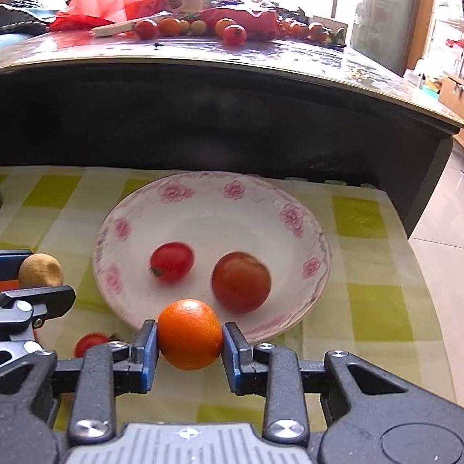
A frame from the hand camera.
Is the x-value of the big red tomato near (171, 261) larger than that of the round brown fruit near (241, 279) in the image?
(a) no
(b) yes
a
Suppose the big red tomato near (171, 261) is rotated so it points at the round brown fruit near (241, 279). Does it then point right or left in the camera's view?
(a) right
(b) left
a
